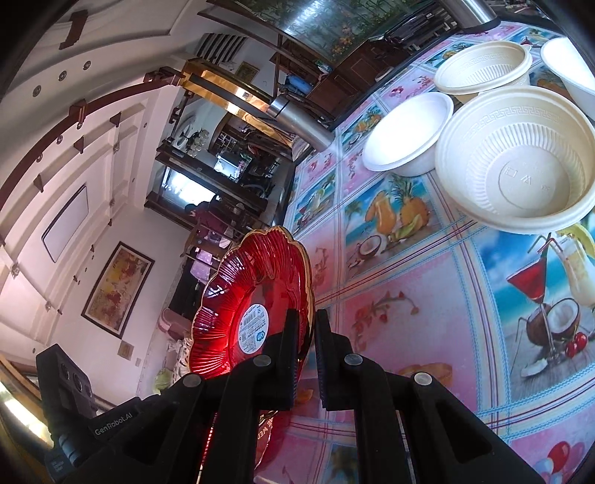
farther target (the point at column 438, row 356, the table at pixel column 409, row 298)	table at pixel column 409, row 298
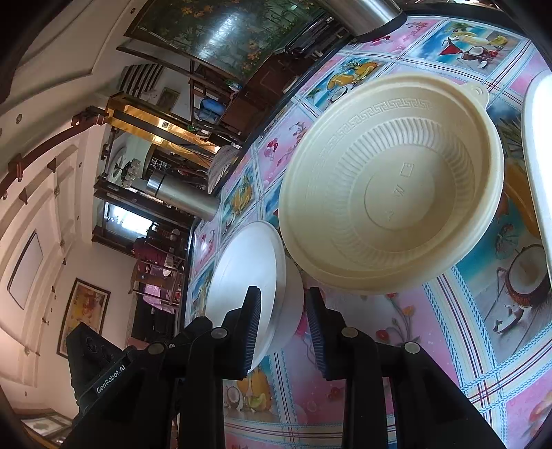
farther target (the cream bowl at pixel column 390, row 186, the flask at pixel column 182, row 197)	flask
